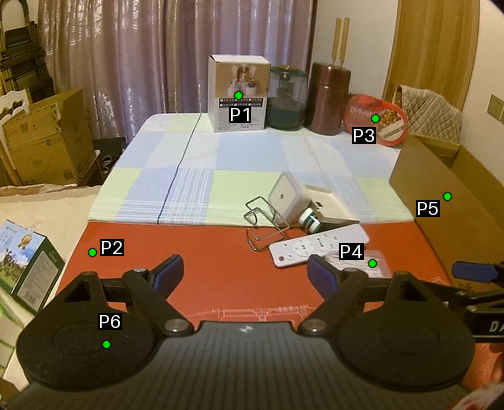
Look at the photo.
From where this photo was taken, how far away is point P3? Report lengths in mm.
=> 583 millimeters
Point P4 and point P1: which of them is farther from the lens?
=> point P1
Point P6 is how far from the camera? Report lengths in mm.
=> 46 millimeters
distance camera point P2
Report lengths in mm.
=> 282 millimeters
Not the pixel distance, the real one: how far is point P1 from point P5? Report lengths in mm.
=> 483 millimeters
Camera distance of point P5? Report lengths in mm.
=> 280 millimeters
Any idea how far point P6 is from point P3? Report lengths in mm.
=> 729 millimeters
